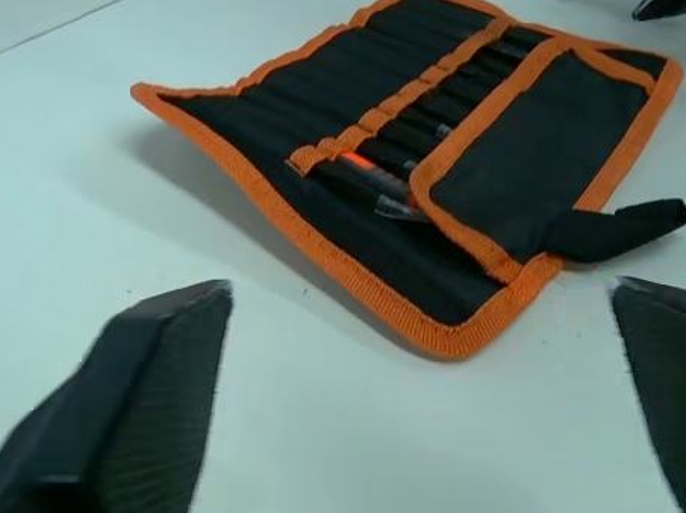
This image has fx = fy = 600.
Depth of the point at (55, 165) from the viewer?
0.237 m.

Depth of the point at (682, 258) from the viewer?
0.193 m.

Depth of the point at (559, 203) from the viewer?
0.211 m.

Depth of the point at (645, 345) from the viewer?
0.090 m.

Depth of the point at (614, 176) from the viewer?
0.222 m.

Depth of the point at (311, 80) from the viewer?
0.266 m.

